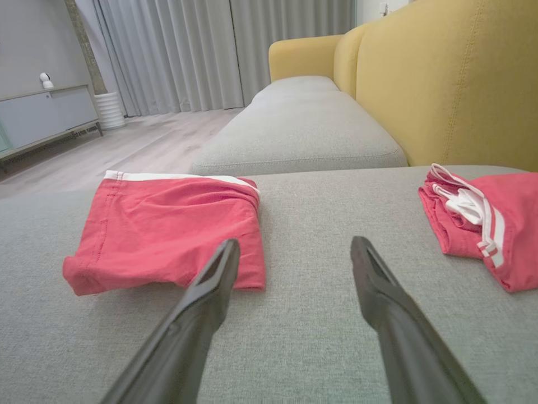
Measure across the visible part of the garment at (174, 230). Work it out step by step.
True span ≈ 15.1 cm
Opposite edges: (82, 233), (259, 228)
Apparent span = √((259 − 82)² + (233 − 228)²) = 177 px
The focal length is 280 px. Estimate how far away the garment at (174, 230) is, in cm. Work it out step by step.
Distance from the camera = focal length × true span ÷ apparent span = 280 × 15.1 ÷ 177 = 23.9 cm
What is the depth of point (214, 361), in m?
0.18
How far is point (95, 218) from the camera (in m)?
0.24
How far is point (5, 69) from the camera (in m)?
2.11
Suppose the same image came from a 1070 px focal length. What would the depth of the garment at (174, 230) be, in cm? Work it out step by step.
Distance from the camera = focal length × true span ÷ apparent span = 1070 × 15.1 ÷ 177 = 91.3 cm
